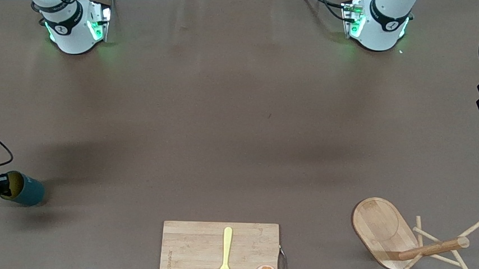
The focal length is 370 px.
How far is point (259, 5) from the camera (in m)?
1.338
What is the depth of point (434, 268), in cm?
101.9
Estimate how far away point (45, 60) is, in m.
1.286
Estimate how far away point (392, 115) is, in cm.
118.8
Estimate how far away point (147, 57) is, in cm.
128.4
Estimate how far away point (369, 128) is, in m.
1.175
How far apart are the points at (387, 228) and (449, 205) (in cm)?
20.9
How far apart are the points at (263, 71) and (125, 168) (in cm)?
55.9
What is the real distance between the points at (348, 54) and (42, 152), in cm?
106.1
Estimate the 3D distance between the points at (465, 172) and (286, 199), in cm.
55.2
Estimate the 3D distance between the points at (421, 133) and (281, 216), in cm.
52.7
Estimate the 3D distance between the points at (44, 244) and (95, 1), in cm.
86.6
